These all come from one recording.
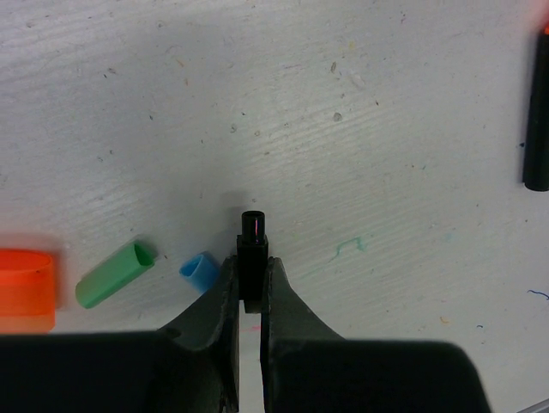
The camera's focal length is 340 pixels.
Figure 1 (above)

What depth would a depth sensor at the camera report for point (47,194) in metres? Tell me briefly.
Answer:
It's about 0.120 m away.
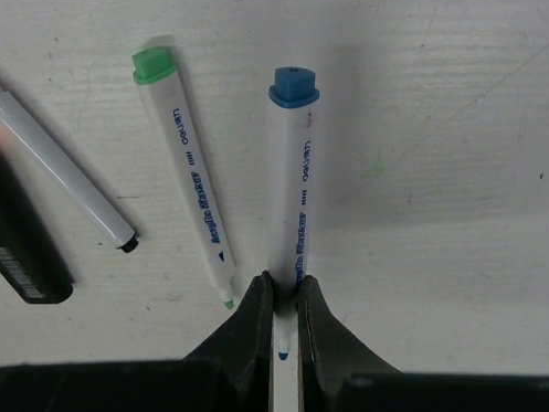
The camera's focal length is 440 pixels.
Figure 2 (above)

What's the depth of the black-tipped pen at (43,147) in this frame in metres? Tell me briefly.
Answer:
0.152 m or so.
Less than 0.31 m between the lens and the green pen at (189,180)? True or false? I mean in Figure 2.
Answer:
true
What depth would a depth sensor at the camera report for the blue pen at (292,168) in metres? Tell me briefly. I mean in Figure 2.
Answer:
Roughly 0.116 m from the viewpoint.
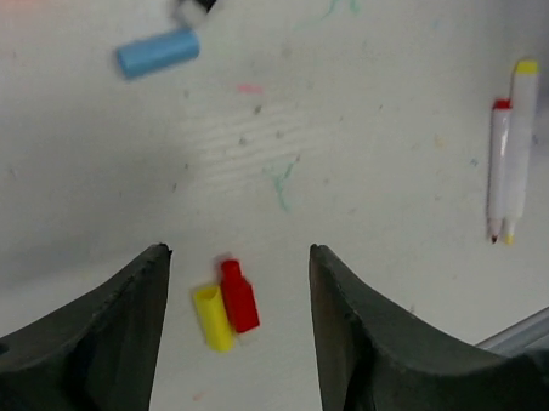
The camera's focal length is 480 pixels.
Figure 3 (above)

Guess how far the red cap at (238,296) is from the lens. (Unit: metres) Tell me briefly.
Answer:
About 0.219 m from the camera.
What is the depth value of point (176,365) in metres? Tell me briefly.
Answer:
I'd estimate 0.230 m.
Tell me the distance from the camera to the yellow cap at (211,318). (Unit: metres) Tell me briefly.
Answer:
Looks like 0.221 m.
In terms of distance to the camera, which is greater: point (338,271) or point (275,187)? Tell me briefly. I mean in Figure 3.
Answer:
Point (275,187) is farther.
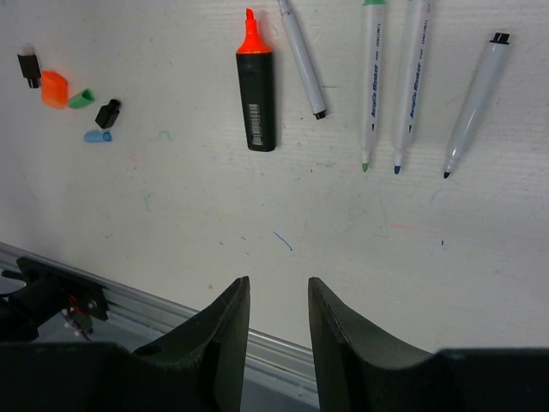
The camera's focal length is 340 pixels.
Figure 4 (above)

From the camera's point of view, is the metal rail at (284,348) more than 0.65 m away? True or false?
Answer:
false
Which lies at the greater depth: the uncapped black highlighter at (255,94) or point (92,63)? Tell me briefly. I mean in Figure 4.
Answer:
I'd go with point (92,63).
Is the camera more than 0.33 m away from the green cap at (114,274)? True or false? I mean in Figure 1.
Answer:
false
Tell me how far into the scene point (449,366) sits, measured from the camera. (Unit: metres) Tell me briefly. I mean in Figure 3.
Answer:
Around 0.067 m.
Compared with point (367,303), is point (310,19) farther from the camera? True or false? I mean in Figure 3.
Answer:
true
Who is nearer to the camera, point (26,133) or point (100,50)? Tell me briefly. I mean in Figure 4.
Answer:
Point (100,50) is the nearer one.
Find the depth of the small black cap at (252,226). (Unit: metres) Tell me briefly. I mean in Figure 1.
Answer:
Approximately 0.134 m.
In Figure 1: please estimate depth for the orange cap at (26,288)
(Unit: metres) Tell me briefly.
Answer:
Maybe 0.121 m.
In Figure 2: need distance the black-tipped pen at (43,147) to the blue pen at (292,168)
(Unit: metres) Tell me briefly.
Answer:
My estimate is 0.093 m.
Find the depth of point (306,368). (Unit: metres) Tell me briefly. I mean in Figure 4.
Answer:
Looks like 0.387 m.
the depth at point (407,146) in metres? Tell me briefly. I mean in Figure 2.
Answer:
Around 0.140 m.
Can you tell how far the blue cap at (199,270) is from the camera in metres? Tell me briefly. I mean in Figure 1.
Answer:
Approximately 0.141 m.
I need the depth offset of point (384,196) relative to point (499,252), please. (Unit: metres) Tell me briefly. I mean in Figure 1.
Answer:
Something like -0.036 m.
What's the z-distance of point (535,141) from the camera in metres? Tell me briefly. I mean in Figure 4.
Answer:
That's 0.200 m.
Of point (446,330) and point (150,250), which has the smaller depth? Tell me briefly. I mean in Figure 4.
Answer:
That's point (446,330).
